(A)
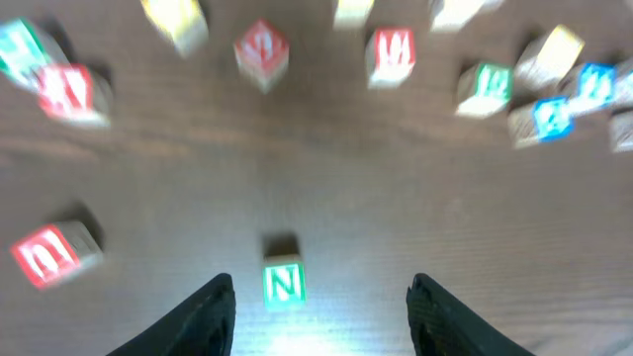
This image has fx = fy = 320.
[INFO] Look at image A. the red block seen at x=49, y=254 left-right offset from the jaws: left by 17.6 cm
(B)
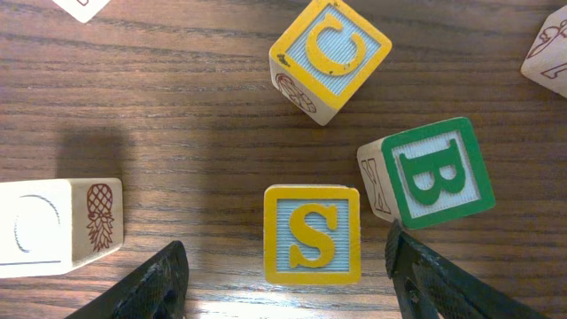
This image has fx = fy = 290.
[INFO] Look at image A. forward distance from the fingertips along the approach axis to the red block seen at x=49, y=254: 9.3 cm
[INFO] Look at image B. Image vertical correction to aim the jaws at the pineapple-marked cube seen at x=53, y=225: up
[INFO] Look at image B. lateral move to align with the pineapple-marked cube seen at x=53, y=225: left by 7.2 cm
